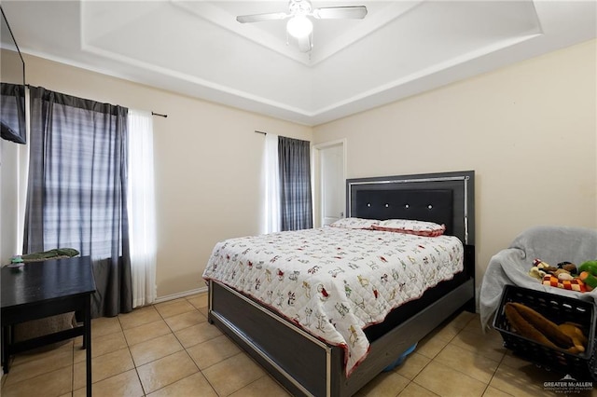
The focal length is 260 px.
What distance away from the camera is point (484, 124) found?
8.91ft

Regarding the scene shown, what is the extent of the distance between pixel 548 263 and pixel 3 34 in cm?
420

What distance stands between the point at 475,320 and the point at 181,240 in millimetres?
3370

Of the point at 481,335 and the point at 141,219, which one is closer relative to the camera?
the point at 481,335

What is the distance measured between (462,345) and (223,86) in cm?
361

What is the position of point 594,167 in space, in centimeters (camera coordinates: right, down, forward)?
(247, -26, 215)

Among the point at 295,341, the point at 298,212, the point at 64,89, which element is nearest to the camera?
the point at 295,341

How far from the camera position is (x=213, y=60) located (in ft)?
9.52

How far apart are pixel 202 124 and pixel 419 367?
3.44 metres

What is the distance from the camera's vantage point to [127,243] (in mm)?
2750

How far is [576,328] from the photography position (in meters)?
1.63

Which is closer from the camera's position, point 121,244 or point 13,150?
point 13,150

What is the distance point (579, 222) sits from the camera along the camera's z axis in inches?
87.0

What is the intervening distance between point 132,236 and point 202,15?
238 centimetres

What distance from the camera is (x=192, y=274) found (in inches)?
131

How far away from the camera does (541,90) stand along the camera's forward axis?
7.83 ft

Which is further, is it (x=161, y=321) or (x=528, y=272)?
(x=161, y=321)

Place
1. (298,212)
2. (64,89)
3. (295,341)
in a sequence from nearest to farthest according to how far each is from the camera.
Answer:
(295,341), (64,89), (298,212)

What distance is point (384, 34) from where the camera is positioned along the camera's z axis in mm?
2697

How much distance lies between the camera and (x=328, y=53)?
10.3 ft

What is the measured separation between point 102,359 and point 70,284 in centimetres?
99

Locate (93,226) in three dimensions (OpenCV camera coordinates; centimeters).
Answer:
(-206, 29, 260)

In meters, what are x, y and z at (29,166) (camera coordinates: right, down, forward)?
(-2.39, -0.29, 2.29)
